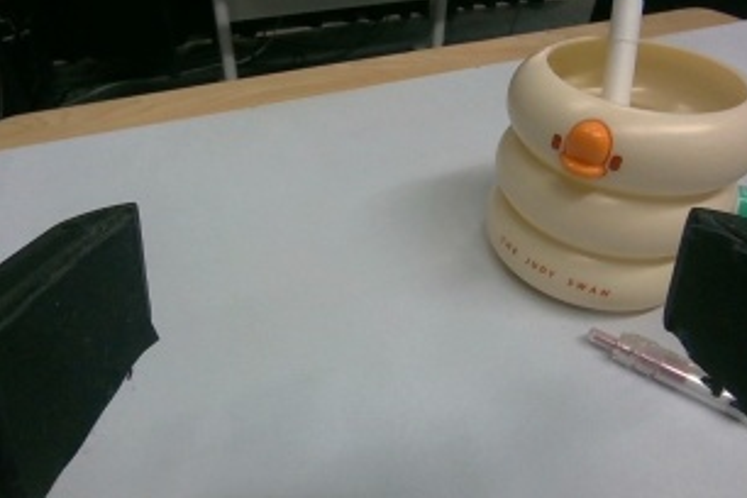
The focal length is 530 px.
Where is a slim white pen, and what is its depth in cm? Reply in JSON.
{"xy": [628, 3], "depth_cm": 23.4}
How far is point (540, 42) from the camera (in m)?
0.56
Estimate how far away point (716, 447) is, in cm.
19.3
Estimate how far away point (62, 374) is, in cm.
6.7
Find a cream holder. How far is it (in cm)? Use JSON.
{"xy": [609, 167], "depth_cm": 19.3}
